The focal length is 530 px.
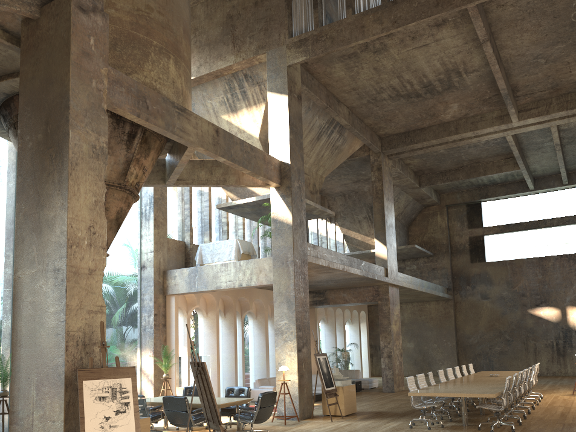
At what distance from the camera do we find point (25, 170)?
7266mm

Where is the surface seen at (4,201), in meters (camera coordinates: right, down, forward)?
(-23.79, -1.19, 44.74)

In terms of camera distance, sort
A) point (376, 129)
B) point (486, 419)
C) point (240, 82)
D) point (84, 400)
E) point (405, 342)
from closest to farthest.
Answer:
point (84, 400) < point (486, 419) < point (240, 82) < point (376, 129) < point (405, 342)

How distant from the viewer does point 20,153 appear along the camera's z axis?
739cm

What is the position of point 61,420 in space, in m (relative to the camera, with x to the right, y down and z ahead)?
(-2.70, 2.44, 6.06)

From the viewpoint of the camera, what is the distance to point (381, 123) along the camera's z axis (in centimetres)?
1914

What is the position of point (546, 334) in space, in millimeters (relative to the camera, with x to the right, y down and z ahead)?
(12104, 5544, 24579)

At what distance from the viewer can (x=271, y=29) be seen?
14.5 meters

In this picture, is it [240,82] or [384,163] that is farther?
[384,163]

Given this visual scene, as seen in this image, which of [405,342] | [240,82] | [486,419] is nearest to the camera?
[486,419]

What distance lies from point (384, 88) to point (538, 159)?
413 inches

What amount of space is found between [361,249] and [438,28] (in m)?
14.9

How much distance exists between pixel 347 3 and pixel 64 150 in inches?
350

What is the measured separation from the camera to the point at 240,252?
15.0 metres

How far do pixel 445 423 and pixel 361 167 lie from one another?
12763 millimetres

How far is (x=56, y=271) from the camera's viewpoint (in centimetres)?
658

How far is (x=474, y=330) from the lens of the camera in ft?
85.9

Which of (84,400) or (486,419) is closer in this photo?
(84,400)

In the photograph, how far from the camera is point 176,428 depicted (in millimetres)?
11024

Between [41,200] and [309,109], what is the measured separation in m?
11.1

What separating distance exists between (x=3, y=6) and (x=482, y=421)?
11293 mm

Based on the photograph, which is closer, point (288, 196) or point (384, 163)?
point (288, 196)

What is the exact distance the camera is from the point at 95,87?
7438 millimetres
